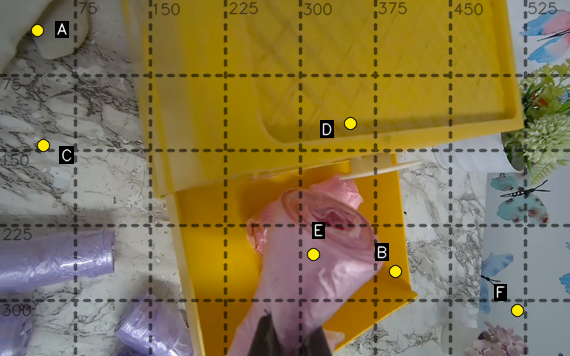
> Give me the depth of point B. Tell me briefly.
I'd estimate 0.231 metres.
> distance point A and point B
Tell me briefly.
Roughly 0.363 metres in a straight line.
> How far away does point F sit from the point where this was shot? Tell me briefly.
0.531 metres.
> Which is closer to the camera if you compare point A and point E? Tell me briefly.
point E
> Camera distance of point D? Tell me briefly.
Around 0.080 metres.
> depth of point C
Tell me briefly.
It's roughly 0.210 metres from the lens.
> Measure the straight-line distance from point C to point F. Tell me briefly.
They're about 0.820 metres apart.
